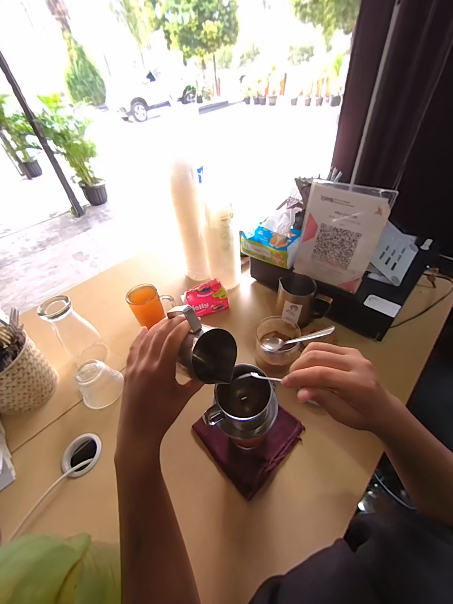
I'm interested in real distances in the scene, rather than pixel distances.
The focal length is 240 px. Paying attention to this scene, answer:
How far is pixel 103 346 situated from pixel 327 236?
1.918 feet

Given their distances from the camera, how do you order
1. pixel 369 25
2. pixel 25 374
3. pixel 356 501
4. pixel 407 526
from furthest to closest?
1. pixel 369 25
2. pixel 25 374
3. pixel 356 501
4. pixel 407 526

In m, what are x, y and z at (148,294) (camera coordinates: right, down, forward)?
(-0.176, -0.016, 0.552)

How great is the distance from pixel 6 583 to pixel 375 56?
1.133m

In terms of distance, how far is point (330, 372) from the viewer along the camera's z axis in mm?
223

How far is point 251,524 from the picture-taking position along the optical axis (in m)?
0.358

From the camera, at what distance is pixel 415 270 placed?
0.603 metres

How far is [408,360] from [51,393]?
0.762 m

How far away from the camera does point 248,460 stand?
1.318ft

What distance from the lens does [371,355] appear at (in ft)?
1.758

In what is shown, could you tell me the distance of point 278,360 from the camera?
1.587 ft

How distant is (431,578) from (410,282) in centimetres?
52.5

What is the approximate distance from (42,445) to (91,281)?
414 millimetres

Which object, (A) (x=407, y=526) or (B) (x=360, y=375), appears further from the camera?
(A) (x=407, y=526)

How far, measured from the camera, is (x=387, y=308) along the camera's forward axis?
50.0 cm

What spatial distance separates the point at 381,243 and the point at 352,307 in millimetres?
180

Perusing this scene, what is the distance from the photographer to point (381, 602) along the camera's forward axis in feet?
0.621

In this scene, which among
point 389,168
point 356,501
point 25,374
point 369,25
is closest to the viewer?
point 356,501

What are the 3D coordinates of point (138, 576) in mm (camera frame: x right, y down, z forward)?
(-88, 274, 243)

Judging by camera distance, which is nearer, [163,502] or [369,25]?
[163,502]

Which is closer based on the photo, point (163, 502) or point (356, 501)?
point (163, 502)

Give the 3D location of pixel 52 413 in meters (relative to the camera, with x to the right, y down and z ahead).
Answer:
(-0.368, 0.235, 0.514)

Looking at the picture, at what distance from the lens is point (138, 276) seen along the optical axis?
79.9 cm
